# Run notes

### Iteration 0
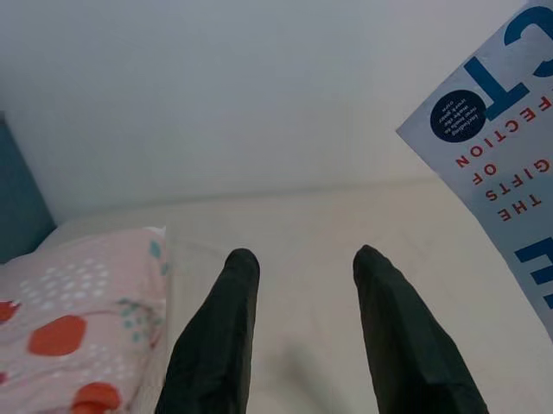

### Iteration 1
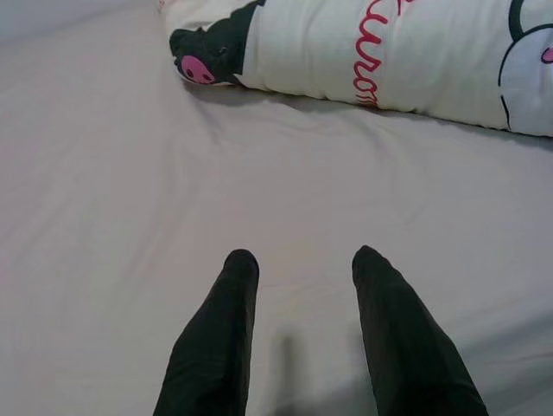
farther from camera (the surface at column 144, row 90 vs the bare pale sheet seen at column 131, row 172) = surface at column 144, row 90
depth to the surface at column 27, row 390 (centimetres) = 22.3
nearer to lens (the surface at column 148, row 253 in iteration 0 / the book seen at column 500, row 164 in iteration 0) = book seen at column 500, row 164 in iteration 0
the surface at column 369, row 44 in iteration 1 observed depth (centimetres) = 27.6
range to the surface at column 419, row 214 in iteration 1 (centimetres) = 24.8
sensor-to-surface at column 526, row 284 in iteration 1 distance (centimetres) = 20.9
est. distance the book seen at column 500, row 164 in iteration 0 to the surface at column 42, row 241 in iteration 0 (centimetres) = 103.3
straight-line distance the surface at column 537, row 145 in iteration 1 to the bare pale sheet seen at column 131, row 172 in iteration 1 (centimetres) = 34.9
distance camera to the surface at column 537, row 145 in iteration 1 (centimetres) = 26.4
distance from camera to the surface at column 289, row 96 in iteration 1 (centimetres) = 37.0
